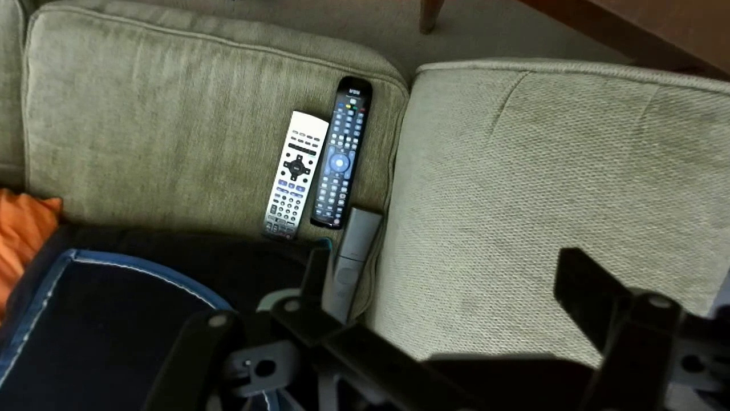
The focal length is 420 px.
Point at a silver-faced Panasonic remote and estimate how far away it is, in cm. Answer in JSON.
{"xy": [305, 141], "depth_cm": 57.7}
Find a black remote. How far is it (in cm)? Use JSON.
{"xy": [345, 133], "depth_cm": 57.2}
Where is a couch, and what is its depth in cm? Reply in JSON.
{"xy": [536, 156], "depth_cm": 33.6}
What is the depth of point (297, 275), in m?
0.567
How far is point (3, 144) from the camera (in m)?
0.621
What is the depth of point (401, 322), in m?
0.439
